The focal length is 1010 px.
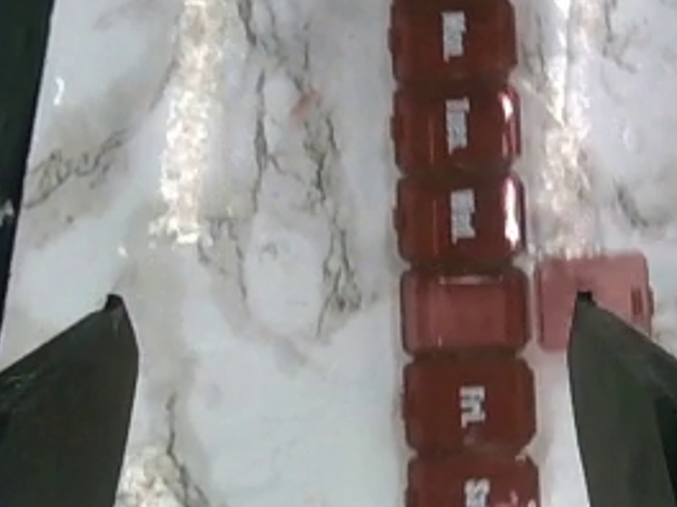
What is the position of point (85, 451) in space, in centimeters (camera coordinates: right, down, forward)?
(-3.2, 2.5, 12.9)

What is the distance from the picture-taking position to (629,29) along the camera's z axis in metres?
0.332

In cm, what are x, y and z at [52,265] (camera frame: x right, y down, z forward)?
(-9.5, 0.4, 34.3)

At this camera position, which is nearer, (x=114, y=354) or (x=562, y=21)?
(x=114, y=354)

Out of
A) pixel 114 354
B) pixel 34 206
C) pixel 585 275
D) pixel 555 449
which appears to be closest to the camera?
pixel 114 354

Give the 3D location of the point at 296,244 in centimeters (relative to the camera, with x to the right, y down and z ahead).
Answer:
(-1.4, -0.3, 33.6)

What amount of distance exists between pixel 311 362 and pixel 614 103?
0.433 ft

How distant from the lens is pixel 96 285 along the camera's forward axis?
341 mm

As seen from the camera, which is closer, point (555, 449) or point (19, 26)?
point (555, 449)

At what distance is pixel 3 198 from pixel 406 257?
0.470 feet

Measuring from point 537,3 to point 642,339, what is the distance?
0.744 ft

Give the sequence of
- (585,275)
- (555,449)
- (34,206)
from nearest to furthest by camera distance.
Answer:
1. (585,275)
2. (555,449)
3. (34,206)

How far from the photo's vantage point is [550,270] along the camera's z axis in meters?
0.301

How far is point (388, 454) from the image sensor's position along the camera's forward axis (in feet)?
1.075

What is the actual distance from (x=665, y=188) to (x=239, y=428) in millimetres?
160

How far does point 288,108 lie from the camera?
0.340m

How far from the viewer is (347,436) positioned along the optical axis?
0.329 metres

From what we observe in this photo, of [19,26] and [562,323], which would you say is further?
[19,26]

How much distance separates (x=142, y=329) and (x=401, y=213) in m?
0.096

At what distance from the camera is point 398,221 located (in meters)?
0.313

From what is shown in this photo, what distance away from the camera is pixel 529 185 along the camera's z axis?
1.085ft

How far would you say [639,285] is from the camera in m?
0.278
